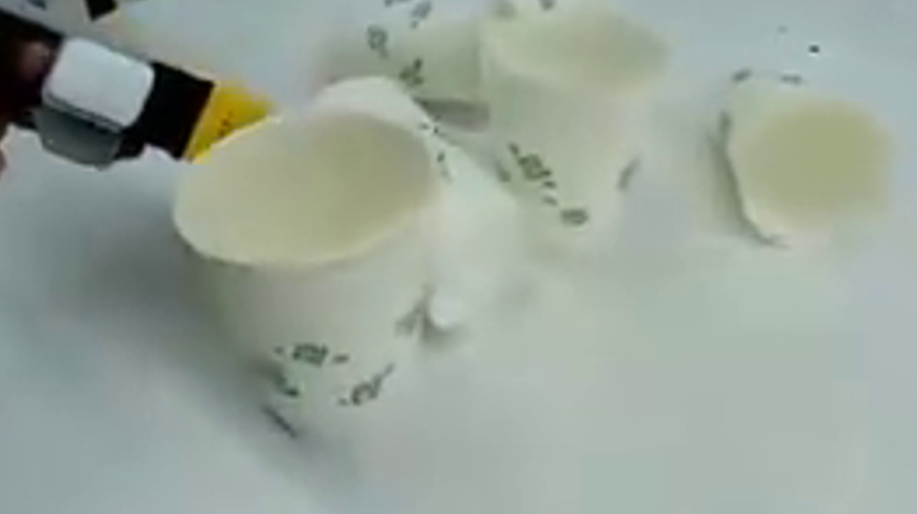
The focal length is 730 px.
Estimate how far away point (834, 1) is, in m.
0.544
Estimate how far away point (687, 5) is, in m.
0.507
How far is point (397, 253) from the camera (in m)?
0.187
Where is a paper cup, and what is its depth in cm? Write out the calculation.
Pixel: (306, 215)
Edge pixels: (217, 315), (434, 218)
Apparent size = √((434 − 217)² + (315 − 218)²) = 238 px
Actual size ≈ 6.5 cm
Distance from the camera = focal length × actual size / apparent size = 730 × 6.5 / 238 = 19.9 cm
